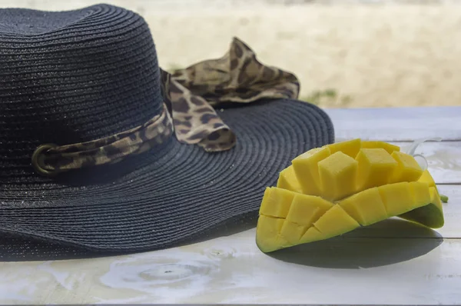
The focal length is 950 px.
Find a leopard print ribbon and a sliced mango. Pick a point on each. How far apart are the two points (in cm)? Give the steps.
Leopard print ribbon: at (182, 111), depth ≈ 84.6 cm
Sliced mango: at (345, 193), depth ≈ 60.2 cm
Offset in the image plane ≈ 13.1 cm
Depth offset = 84.6 - 60.2 = 24.4 cm
Distance = sqrt(offset in the image plane^2 + depth offset^2) = sqrt(13.1^2 + 24.4^2) = 27.7 cm
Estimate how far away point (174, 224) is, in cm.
65.6
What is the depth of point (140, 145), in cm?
72.1
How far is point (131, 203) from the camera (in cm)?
68.2
